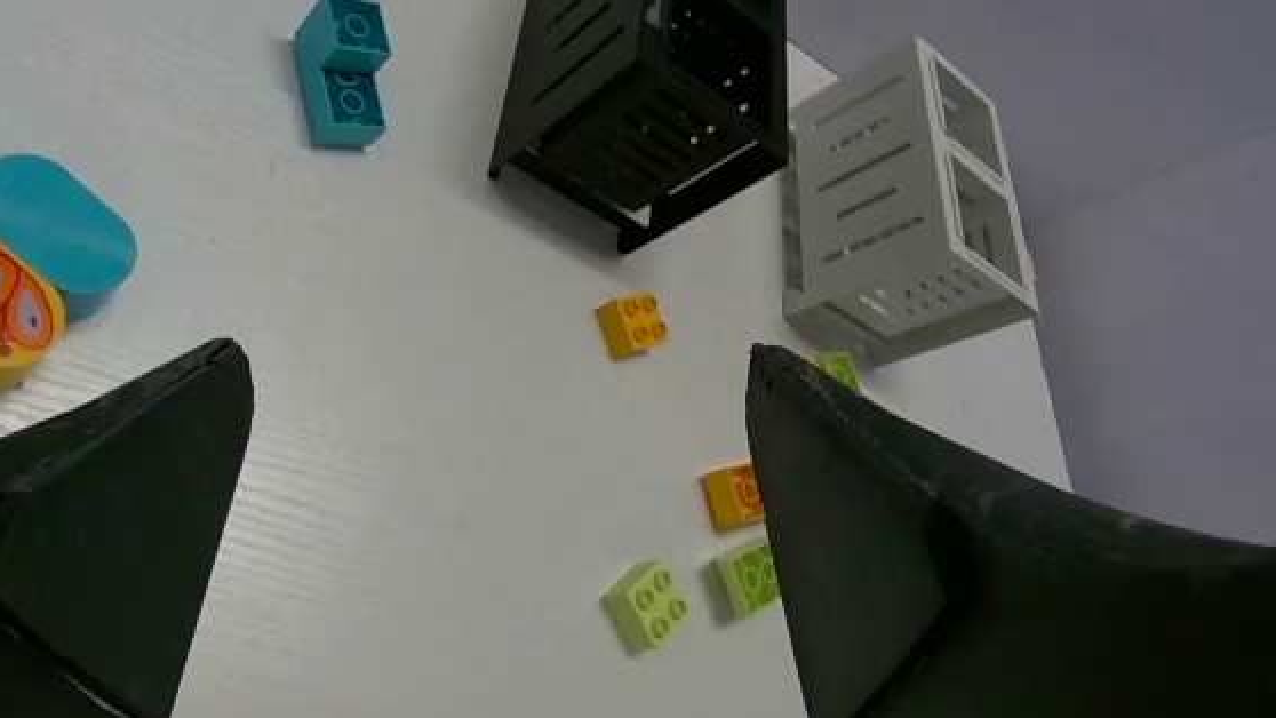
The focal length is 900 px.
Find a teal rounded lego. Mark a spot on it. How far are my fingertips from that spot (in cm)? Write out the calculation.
Where the fingertips would meet: pixel (494, 363), depth ≈ 14.9 cm
Teal rounded lego: pixel (28, 197), depth ≈ 32.9 cm
Ahead = object depth - fingertip depth = 32.9 - 14.9 = 18.0 cm
Right of the fingertips ≈ -17.9 cm
Down from the fingertips ≈ -4.1 cm
Distance = √(ahead² + right² + down²) = √(18.0² + (-17.9)² + (-4.1)²) = 25.7 cm
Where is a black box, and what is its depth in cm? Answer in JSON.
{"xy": [648, 81], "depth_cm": 44.2}
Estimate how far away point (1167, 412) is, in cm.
83.0
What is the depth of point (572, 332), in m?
0.51
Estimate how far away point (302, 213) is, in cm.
43.5
